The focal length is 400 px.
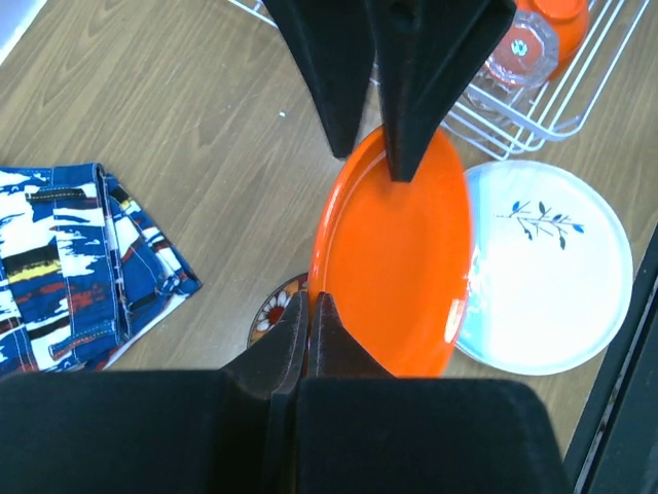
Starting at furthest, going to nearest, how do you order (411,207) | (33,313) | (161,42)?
(161,42)
(33,313)
(411,207)

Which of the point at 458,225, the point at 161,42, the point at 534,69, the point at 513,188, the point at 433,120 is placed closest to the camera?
the point at 433,120

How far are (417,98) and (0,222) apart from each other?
38.7cm

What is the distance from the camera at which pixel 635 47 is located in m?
0.452

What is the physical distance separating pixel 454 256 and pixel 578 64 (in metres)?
0.366

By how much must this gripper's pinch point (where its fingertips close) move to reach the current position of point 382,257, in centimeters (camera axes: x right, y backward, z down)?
(3.1, -4.4, -1.6)

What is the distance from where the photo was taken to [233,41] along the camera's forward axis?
1.443 ft

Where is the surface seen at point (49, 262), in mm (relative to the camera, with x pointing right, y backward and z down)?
(-254, -359, 10)

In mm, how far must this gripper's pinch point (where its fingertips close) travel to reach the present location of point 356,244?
39

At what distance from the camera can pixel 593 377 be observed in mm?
398

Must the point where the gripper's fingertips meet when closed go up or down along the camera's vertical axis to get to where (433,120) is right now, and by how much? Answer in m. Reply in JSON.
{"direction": "up", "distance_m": 0.074}

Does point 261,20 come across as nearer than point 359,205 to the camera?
No

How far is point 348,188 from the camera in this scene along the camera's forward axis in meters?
0.158

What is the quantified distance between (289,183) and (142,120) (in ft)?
0.562

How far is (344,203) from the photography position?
16.4 centimetres

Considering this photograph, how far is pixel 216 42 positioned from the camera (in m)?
0.439

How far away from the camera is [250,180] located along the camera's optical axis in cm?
41.7

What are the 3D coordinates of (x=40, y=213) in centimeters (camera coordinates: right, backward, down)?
(-26.7, -36.5, -3.5)

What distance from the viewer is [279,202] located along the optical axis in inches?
16.32

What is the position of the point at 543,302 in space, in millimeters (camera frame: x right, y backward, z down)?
(208, -394, 49)

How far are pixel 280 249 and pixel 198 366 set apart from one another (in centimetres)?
13.8

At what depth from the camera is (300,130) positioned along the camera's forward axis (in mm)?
427

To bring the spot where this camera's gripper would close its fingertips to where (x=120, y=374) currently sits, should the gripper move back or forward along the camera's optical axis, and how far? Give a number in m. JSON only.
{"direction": "back", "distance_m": 0.115}

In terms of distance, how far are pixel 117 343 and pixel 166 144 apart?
0.673ft

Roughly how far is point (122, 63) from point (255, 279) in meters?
0.279

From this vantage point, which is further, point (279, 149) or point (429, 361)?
point (279, 149)

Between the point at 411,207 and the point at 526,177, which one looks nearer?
the point at 411,207
